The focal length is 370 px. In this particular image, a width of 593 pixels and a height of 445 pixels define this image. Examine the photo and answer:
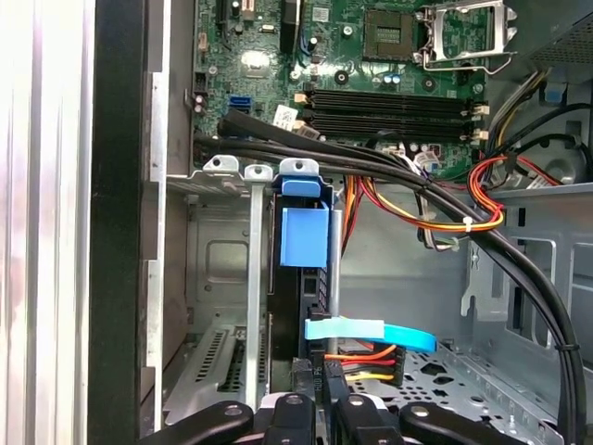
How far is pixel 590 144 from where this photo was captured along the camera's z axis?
0.325m

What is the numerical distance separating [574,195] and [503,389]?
5.11 inches

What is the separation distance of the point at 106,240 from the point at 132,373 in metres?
0.053

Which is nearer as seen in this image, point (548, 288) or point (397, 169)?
point (548, 288)

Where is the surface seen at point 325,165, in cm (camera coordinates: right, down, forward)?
(1.8, -3.9, 23.4)

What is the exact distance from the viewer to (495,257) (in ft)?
0.757

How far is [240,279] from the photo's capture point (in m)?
0.316

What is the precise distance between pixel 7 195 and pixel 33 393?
0.171 metres

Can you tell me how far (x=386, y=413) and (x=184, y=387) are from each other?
130mm

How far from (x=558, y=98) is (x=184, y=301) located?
1.218 feet

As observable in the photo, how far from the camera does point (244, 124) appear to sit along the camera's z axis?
23.8 centimetres

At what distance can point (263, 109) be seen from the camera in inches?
11.74

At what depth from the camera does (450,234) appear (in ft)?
1.019

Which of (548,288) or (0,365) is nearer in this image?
(548,288)

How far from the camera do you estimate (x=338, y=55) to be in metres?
0.302

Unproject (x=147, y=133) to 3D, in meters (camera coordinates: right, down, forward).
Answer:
(-0.060, -0.037, 0.146)

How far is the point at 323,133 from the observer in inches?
11.71

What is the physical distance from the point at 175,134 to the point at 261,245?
0.123 meters

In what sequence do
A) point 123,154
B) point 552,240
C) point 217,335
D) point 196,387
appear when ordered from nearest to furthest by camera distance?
point 123,154 → point 196,387 → point 552,240 → point 217,335

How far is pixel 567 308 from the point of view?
218 millimetres

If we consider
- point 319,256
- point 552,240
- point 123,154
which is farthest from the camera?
point 552,240

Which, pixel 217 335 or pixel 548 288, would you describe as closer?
pixel 548 288

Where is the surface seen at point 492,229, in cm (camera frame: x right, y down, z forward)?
(12.4, 0.2, 23.1)
